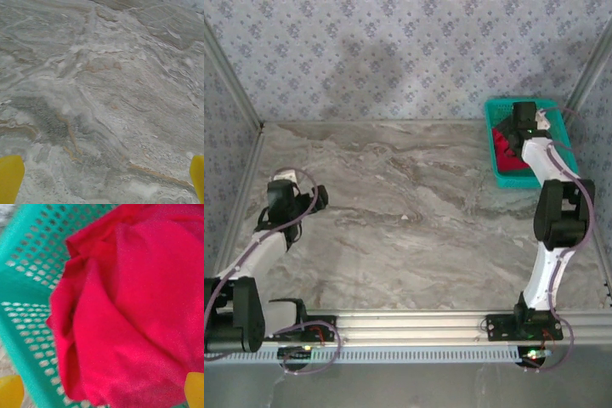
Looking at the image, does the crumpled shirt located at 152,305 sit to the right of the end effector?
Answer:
yes
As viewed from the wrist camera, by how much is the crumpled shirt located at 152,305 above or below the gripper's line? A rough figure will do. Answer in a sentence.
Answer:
In the eye-in-hand camera, the up/down gap between the gripper's aim and the crumpled shirt located at 152,305 is 24 millimeters up.
